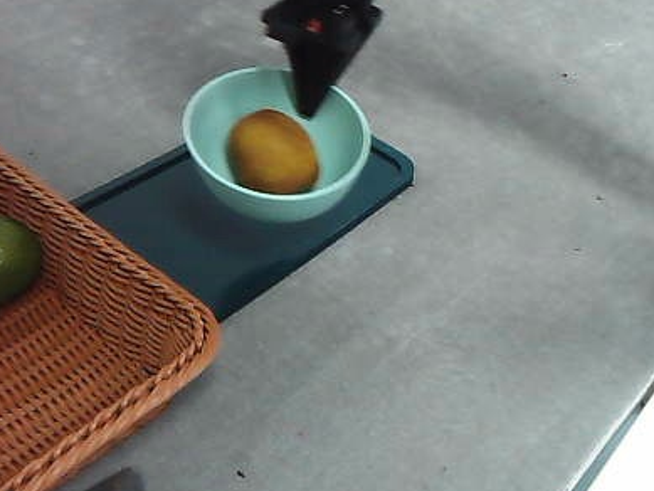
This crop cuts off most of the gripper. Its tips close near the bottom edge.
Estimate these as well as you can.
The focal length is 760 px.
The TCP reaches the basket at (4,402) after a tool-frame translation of 254 mm left, 145 mm down and 301 mm forward.
